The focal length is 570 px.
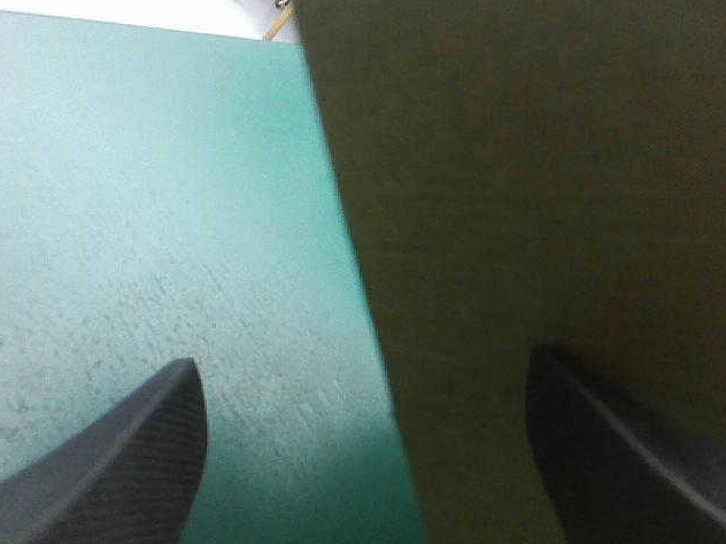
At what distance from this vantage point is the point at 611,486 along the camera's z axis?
0.087 m

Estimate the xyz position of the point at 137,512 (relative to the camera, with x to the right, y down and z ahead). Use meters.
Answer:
(-0.034, 0.037, 0.089)

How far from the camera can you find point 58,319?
0.367 metres

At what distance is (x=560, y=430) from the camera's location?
0.104m

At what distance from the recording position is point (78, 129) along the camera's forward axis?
1.593ft

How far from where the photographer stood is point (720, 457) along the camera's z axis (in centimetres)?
7.7

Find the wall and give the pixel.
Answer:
(535, 203)

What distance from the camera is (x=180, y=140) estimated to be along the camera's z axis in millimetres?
566

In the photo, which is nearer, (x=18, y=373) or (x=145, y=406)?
(x=145, y=406)

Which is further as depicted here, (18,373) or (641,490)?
(18,373)

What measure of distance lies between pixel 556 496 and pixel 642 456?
0.034 metres

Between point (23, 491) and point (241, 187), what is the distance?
20.71 inches

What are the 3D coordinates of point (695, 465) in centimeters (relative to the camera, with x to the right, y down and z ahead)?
(4.3, 2.5, 7.5)

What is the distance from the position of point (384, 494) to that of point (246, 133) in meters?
0.418

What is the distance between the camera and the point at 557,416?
0.105 meters

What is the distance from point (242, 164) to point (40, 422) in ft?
1.155

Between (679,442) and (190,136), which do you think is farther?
(190,136)

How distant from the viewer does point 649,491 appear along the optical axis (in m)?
0.075
